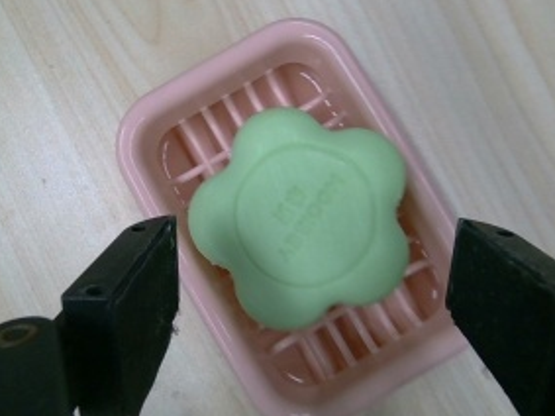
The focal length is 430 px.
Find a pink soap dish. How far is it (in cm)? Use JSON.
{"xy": [316, 371], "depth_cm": 15.0}
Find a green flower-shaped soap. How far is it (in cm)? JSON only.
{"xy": [295, 224], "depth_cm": 11.8}
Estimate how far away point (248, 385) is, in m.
0.13
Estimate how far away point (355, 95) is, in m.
0.14
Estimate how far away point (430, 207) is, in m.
0.14
